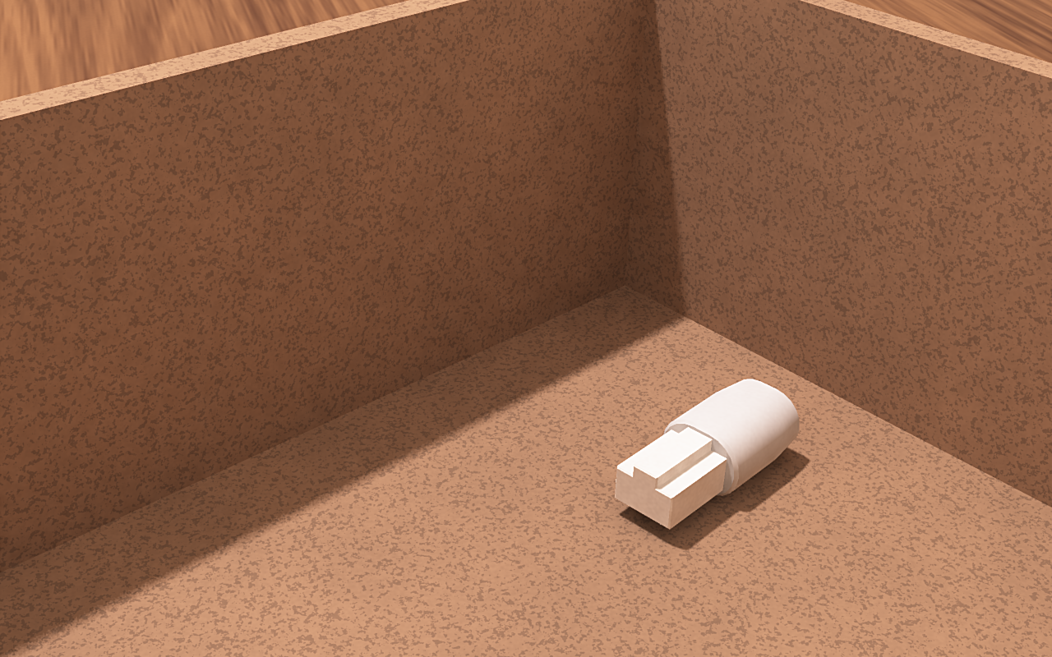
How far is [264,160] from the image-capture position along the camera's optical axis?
216 millimetres

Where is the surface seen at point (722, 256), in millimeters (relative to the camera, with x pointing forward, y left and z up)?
(272, -39, 14)

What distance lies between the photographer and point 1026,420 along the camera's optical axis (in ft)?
0.76

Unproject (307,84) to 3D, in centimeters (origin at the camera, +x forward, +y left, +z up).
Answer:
(21.6, 3.4, 3.8)

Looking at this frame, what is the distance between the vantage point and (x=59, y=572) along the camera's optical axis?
0.21m

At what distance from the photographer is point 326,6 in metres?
0.46

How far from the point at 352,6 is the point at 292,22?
25mm

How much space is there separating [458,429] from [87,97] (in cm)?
9.1

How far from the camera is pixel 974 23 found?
0.47 m

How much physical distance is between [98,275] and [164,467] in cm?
3.9

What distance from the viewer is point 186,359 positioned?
22.2 cm

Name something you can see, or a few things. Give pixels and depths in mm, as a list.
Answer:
- plug (708,452): 229 mm

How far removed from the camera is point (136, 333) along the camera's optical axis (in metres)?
0.21

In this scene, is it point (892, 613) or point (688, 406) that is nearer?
point (892, 613)

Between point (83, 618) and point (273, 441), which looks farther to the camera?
point (273, 441)

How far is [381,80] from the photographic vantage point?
8.92 inches

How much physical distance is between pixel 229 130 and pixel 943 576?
0.13m

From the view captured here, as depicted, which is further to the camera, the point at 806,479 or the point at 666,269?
the point at 666,269
